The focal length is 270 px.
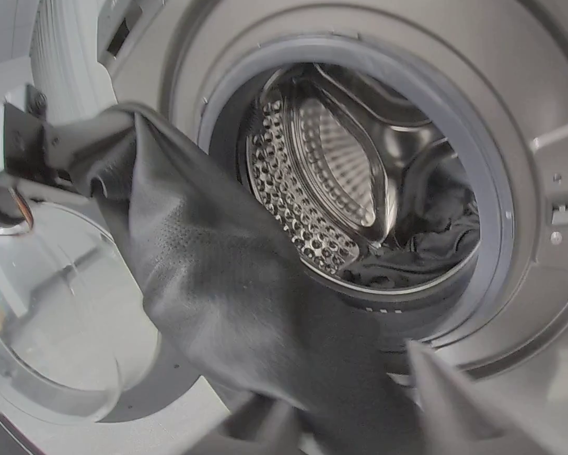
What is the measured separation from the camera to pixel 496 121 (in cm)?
11.4

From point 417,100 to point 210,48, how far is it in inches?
7.64

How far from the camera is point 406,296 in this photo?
0.309 metres

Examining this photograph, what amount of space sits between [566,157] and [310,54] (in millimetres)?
175

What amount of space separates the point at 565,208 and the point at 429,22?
0.462 ft

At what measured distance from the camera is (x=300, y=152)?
56.9 cm

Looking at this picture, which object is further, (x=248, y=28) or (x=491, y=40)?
(x=248, y=28)

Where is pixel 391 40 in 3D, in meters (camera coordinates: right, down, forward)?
(0.058, -0.111, 0.129)

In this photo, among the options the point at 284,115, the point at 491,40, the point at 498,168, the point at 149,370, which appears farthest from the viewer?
the point at 284,115

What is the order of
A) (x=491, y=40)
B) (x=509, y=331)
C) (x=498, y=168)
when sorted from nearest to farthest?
1. (x=491, y=40)
2. (x=498, y=168)
3. (x=509, y=331)

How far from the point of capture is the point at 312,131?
1.760ft

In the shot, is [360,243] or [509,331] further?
[360,243]

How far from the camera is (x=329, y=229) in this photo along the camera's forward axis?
0.582 m

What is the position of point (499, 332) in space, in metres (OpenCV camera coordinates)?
(0.178, 0.097, 0.178)

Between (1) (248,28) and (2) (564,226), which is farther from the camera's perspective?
(1) (248,28)

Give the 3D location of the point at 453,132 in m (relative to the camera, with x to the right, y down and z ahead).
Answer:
(0.096, -0.055, 0.130)

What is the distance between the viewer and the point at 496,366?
0.193m

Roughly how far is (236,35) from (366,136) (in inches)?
12.41

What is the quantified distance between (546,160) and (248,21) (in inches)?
9.29

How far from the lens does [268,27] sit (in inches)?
7.01

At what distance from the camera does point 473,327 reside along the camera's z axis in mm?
192

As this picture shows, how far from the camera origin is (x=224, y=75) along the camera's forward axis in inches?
8.72

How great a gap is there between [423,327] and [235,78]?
28.9 cm
